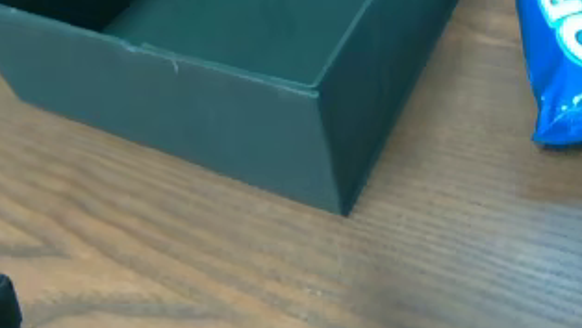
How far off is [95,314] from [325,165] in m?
0.114

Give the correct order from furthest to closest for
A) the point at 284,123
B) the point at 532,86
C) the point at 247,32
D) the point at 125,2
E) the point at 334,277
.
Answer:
the point at 125,2
the point at 247,32
the point at 532,86
the point at 334,277
the point at 284,123

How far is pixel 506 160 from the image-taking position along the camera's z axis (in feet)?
0.867

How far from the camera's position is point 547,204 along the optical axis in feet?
0.813

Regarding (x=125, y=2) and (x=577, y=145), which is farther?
(x=125, y=2)

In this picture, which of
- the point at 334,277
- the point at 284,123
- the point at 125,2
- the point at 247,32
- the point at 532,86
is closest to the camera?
the point at 284,123

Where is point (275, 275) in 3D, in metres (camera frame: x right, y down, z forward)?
(-0.006, 0.045, 0.252)

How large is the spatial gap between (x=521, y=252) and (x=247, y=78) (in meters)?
0.127

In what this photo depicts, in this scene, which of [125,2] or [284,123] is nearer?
[284,123]

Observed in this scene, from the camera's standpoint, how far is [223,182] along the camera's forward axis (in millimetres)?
284

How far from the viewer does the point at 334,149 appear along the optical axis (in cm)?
22.7

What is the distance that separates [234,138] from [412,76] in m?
0.100

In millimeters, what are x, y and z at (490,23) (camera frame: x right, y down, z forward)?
(108, -76, 318)

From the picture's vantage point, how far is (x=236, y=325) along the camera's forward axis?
9.51 inches

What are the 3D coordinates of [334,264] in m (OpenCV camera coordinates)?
(0.018, 0.040, 0.250)

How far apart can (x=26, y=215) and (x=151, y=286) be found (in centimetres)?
8.1

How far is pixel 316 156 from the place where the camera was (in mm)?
230

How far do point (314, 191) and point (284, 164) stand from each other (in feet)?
0.061

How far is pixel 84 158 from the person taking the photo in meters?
0.309

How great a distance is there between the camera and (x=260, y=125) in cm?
23.2

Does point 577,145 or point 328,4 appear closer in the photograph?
point 577,145

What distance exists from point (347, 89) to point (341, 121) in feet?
0.041

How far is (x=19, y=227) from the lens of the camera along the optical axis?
29.0 cm
